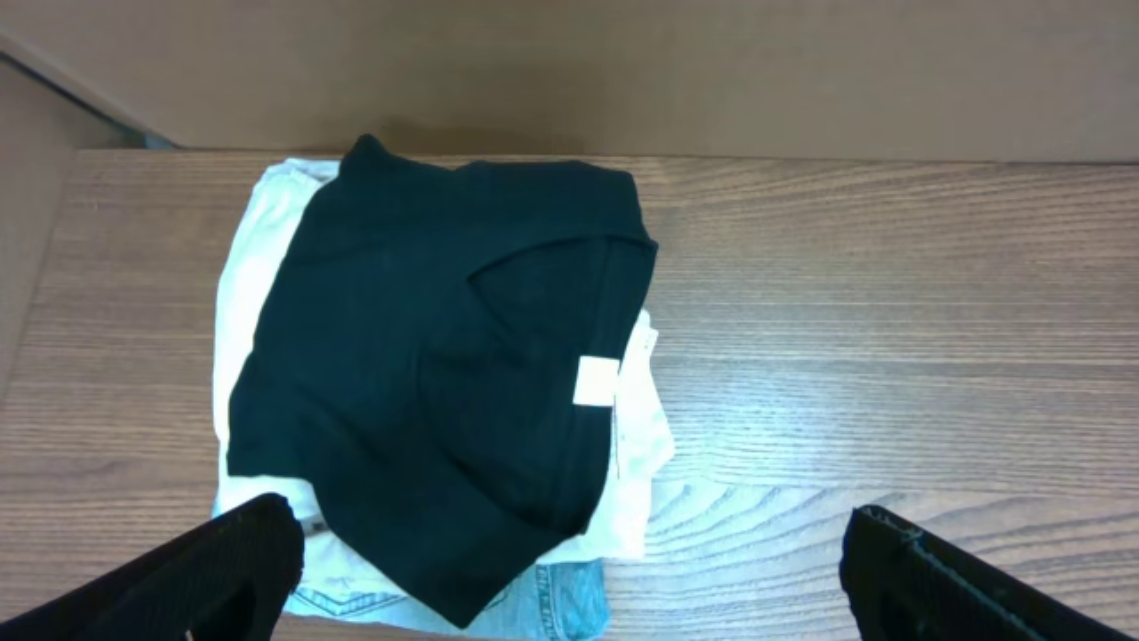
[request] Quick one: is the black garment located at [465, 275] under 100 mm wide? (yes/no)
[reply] No.
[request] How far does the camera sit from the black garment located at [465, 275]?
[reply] Looking through the camera, the black garment located at [465, 275] is about 32.3 cm away.
